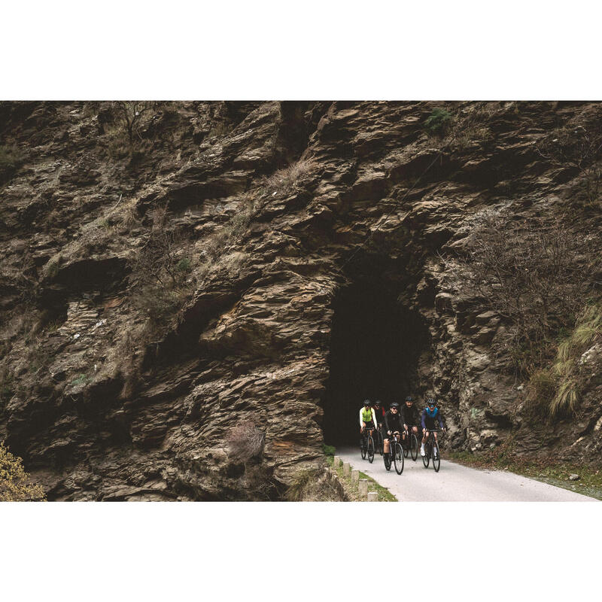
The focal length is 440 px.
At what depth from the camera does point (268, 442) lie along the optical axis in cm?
1477

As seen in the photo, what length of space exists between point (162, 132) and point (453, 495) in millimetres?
22698

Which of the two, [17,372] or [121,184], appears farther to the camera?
[121,184]

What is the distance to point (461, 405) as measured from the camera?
13.9 m

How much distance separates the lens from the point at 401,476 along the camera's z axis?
36.8 ft

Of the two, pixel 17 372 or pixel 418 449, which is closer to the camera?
pixel 418 449

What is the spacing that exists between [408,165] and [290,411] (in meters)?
10.2

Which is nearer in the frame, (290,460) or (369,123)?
(290,460)

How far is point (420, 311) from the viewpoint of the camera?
17.6 metres

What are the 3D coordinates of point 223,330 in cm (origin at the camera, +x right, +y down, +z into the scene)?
(-289, 111, 1659)

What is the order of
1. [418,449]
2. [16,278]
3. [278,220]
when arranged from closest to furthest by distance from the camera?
1. [418,449]
2. [278,220]
3. [16,278]

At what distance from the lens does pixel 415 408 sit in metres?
18.5

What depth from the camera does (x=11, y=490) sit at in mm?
16484

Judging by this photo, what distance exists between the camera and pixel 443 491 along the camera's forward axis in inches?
370

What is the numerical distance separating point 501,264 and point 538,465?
242 inches

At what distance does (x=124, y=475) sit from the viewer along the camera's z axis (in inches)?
670

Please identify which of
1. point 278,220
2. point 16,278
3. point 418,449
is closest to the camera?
point 418,449

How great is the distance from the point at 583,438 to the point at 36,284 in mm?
23433

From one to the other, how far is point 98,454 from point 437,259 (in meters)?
15.4

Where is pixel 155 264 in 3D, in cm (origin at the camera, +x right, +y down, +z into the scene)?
(-644, -161, 1959)

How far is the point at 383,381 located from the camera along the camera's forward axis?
2300cm

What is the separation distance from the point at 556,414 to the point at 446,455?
393cm

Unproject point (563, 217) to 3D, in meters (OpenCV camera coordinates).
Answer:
(8.35, -2.66, 14.06)
